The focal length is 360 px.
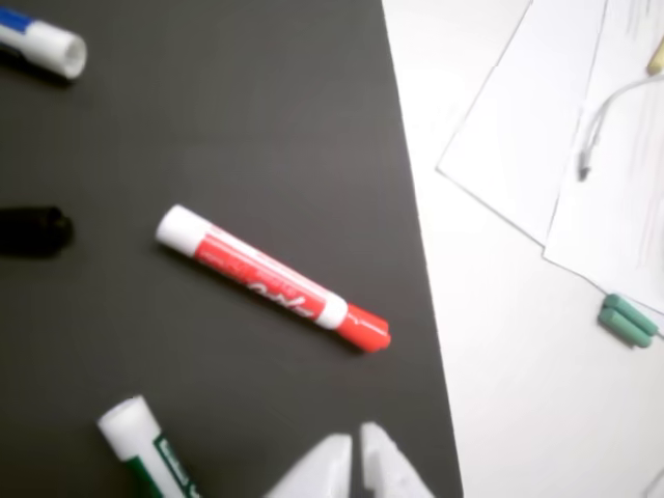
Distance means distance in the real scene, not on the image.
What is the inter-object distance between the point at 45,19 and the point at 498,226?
27.8 cm

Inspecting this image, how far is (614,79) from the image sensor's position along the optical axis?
10.54 inches

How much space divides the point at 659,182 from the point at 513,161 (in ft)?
0.445

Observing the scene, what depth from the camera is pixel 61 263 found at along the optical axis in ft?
0.571

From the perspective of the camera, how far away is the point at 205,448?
18.5cm

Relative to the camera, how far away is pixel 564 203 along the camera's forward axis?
0.249m

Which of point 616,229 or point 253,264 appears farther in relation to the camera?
point 616,229

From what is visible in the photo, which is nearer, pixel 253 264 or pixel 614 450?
pixel 253 264

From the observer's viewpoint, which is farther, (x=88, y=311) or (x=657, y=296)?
(x=657, y=296)

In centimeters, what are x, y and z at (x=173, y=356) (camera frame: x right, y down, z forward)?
(-8.0, 5.2, 18.5)

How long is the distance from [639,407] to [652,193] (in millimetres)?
160

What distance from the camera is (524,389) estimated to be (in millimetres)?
235

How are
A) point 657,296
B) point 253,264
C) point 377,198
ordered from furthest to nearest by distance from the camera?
1. point 657,296
2. point 377,198
3. point 253,264

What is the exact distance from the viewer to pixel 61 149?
0.578 ft

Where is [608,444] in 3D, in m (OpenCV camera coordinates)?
(0.197, 0.135, 0.251)

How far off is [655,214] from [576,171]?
3.18 inches

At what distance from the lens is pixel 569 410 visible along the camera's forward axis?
0.243m

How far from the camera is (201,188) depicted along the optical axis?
7.56 inches

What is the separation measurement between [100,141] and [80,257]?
0.059 metres

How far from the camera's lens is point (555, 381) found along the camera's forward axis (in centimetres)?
24.1

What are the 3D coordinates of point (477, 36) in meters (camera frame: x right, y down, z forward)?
(0.098, -0.144, 0.240)

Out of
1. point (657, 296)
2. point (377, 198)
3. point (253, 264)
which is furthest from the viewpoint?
point (657, 296)

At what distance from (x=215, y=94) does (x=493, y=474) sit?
281mm
